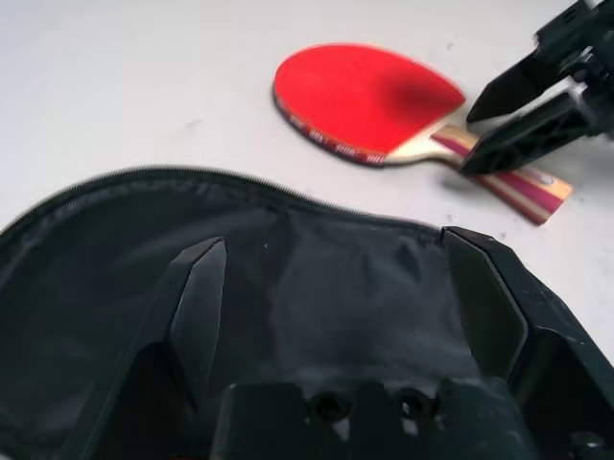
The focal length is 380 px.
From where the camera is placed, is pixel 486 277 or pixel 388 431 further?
pixel 486 277

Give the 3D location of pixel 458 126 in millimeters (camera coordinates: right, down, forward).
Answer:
(127, -89, 319)

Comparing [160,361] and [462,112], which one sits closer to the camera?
[160,361]

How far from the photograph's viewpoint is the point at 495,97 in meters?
0.309

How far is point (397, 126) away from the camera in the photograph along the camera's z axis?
1.009ft

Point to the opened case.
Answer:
(317,288)

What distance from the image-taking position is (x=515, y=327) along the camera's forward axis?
3.07 inches

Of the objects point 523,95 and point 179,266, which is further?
point 523,95

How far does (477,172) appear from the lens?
275 millimetres

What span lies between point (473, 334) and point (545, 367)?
24 millimetres

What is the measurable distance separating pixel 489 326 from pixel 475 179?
22.0 cm

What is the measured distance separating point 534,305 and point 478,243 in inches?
1.00

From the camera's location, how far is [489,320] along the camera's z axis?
3.54 inches

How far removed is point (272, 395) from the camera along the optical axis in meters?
0.062

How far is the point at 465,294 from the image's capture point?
0.343 feet

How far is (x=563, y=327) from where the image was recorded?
73 mm

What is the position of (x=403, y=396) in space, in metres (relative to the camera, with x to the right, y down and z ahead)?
(0.015, 0.026, 0.060)
